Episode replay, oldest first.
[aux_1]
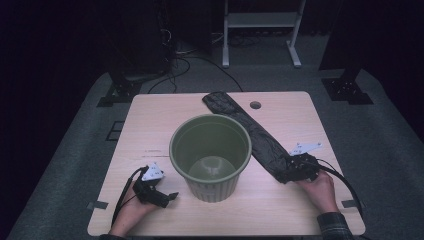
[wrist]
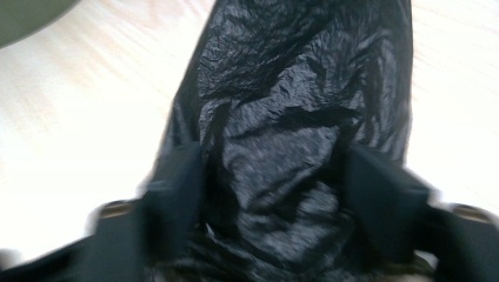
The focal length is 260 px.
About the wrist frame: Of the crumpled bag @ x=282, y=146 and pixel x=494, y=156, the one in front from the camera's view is the crumpled bag @ x=282, y=146.
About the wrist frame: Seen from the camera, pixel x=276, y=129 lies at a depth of 4.1 in.
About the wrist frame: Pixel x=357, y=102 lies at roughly 4.3 in from the camera.
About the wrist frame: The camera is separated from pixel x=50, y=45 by 5.7 in.
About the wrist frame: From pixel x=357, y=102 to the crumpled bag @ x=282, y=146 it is 1.6 in.
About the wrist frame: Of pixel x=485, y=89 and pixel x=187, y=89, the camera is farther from pixel x=485, y=89.
